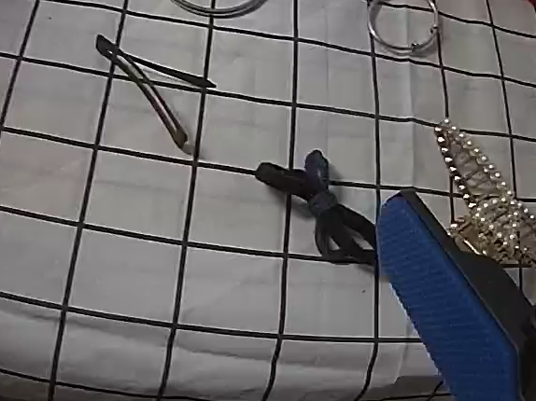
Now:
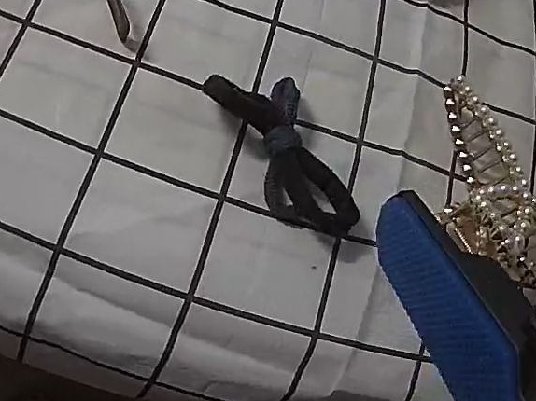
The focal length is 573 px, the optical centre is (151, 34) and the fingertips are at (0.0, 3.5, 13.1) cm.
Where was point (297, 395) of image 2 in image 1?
[371, 388]
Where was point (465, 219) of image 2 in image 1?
[468, 230]
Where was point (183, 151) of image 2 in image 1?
[247, 226]
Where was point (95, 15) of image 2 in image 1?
[151, 129]
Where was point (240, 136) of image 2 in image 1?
[288, 205]
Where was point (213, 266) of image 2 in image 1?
[291, 309]
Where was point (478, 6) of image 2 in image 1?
[448, 48]
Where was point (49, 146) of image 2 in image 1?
[145, 247]
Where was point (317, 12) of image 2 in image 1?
[325, 88]
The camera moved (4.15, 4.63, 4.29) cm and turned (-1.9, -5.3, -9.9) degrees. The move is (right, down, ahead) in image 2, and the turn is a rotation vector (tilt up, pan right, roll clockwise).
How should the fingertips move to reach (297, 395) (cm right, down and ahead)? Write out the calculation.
Match in image 1: (371, 388)
Lens distortion: too large to triangulate
Depth ≈ 17.0 cm
Right of the camera ≈ 5.2 cm
Down from the camera ≈ 12.9 cm
Offset = (right, down, depth) − fingertips = (5.2, 12.9, 17.0) − (0.0, 3.5, 13.1) = (5.2, 9.4, 3.9) cm
Between the fingers? no
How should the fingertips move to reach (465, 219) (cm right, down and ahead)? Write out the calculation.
Match in image 1: (468, 230)
Lens distortion: too large to triangulate
Depth ≈ 18.0 cm
Right of the camera ≈ 11.5 cm
Down from the camera ≈ 6.8 cm
Offset = (right, down, depth) − fingertips = (11.5, 6.8, 18.0) − (0.0, 3.5, 13.1) = (11.5, 3.3, 4.9) cm
Between the fingers? no
